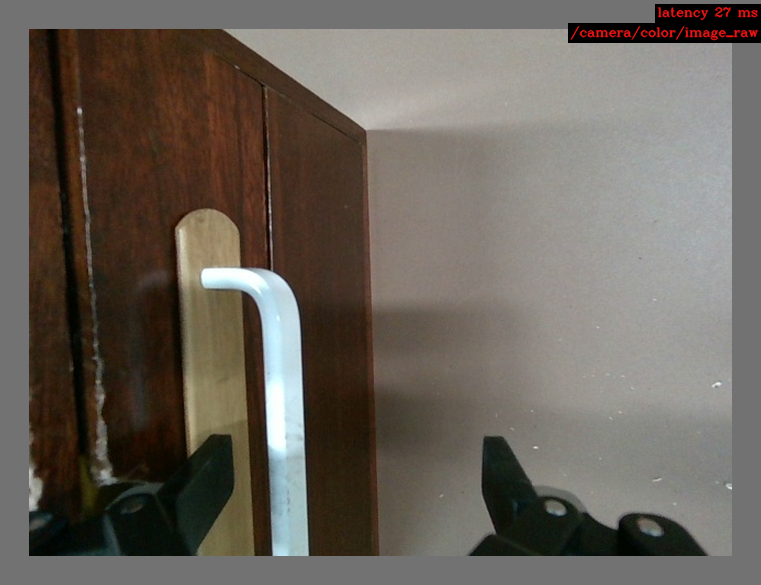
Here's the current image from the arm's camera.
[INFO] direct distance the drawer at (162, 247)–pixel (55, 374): 1.9 inches
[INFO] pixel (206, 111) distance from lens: 6.2 inches
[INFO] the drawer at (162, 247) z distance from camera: 5.4 inches
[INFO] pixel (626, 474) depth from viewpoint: 9.5 inches
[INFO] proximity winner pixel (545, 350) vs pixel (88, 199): pixel (88, 199)
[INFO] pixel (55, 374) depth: 4.3 inches
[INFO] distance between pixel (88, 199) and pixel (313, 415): 5.8 inches
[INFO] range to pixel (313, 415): 8.8 inches
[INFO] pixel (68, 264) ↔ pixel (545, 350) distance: 9.1 inches
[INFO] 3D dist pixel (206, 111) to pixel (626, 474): 11.0 inches
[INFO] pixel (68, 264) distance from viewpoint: 4.4 inches
